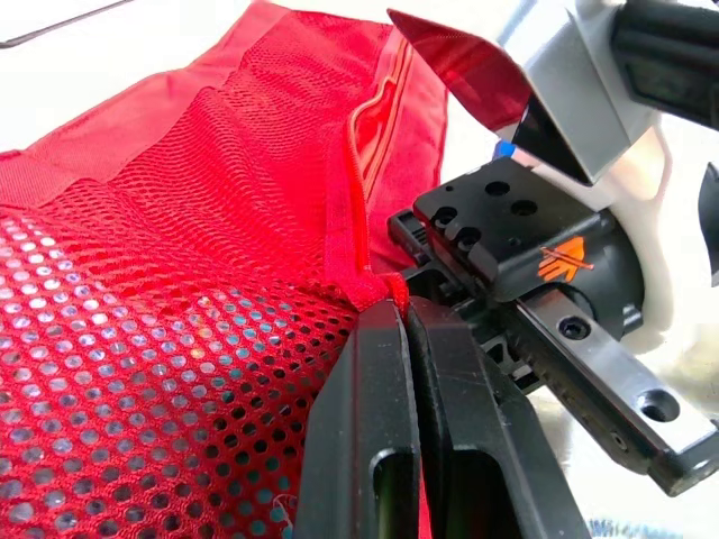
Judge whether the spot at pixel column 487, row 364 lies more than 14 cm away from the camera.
no
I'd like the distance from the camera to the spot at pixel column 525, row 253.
10.0 cm
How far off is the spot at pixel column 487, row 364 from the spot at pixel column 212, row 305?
7.0 cm
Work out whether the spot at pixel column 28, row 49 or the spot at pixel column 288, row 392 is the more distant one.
the spot at pixel column 28, row 49
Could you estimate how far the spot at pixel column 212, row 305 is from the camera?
11.0 cm
